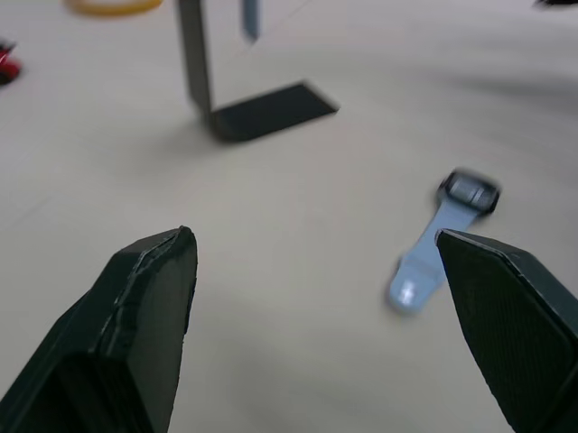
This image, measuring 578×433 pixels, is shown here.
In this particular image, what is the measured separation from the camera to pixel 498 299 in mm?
72

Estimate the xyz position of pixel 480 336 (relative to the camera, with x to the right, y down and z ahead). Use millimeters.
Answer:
(44, 28, 78)

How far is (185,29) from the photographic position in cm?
24.0

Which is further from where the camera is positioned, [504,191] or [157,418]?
[504,191]

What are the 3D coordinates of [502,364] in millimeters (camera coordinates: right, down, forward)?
(44, 31, 71)

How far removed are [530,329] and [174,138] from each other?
260 millimetres

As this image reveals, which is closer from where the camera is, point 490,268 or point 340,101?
point 490,268

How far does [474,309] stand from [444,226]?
15.0 cm

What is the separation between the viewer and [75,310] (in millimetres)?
60

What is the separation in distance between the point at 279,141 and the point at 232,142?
3.6 centimetres

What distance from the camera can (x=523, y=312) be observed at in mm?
65

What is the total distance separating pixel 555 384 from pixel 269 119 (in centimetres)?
26.2

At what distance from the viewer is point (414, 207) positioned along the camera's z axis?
0.231 metres

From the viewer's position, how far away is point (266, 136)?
278 millimetres

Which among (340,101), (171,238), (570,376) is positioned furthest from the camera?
(340,101)

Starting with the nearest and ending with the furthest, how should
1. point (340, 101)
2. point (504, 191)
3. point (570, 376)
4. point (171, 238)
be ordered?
1. point (570, 376)
2. point (171, 238)
3. point (504, 191)
4. point (340, 101)

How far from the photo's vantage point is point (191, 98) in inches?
10.98

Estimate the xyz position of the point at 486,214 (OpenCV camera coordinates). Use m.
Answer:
(0.129, 0.001, 0.227)

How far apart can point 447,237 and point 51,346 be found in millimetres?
91

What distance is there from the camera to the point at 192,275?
0.095m

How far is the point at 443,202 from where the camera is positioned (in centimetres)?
23.2

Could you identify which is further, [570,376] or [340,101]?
[340,101]

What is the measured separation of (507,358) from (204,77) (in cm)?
24.2
